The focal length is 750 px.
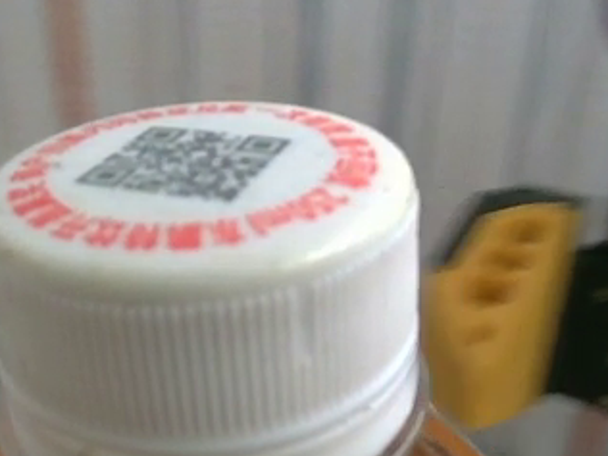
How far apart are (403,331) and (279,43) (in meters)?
0.613

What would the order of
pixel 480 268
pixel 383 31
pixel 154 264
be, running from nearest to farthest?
pixel 154 264 < pixel 480 268 < pixel 383 31

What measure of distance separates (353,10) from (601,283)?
0.466m

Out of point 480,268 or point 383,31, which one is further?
point 383,31

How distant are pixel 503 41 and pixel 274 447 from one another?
2.014ft

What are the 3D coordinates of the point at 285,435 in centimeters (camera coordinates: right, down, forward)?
(-0.2, 1.7, 6.1)

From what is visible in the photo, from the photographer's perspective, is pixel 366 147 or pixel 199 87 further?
pixel 199 87

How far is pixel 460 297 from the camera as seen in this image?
0.180 meters

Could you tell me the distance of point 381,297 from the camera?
0.210 feet

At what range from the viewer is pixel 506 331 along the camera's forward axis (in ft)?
0.567

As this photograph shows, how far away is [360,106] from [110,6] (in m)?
0.236

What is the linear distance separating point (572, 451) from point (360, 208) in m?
0.797

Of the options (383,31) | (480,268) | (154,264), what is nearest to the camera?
(154,264)

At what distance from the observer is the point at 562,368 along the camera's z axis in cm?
22.6

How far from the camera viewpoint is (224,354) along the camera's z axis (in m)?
0.057

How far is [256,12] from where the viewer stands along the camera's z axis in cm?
65.1

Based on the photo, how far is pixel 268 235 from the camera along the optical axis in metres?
0.059

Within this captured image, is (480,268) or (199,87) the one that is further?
(199,87)

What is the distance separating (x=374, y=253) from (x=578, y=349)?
0.180m

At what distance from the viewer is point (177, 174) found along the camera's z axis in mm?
69

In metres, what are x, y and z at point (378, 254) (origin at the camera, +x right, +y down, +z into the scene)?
(0.006, 0.002, 0.063)

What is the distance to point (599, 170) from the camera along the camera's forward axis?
26.00 inches

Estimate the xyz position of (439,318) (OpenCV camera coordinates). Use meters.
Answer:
(0.031, 0.021, 0.176)
